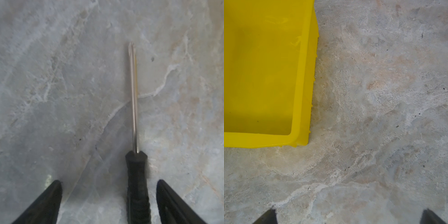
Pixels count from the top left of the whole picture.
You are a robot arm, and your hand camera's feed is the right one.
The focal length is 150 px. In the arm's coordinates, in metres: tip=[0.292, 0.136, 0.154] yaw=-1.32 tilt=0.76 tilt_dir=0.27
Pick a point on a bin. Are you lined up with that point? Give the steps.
Bin: at (225, 137)
Going straight down, the gripper lands at: (351, 194)
Gap right in the picture ≈ -0.147 m
Gap up in the picture ≈ 0.066 m
Picture right, in the arm's axes = (cos(yaw), sin(yaw)) = (cos(-1.32), sin(-1.32)) = (0.248, -0.969)
Picture up, in the arm's axes = (-sin(yaw), cos(yaw)) = (0.969, 0.248)
Move = gap right × picture right + gap up × picture up = -0.147 × (0.248, -0.969) + 0.066 × (0.969, 0.248) = (0.027, 0.159) m
New position = tip + move = (0.292, 0.136) + (0.027, 0.159) = (0.319, 0.295) m
Length of the move = √(0.027² + 0.159²) = 0.161 m
Lined up (within 0.02 m)? 0.161 ≥ 0.02, so no
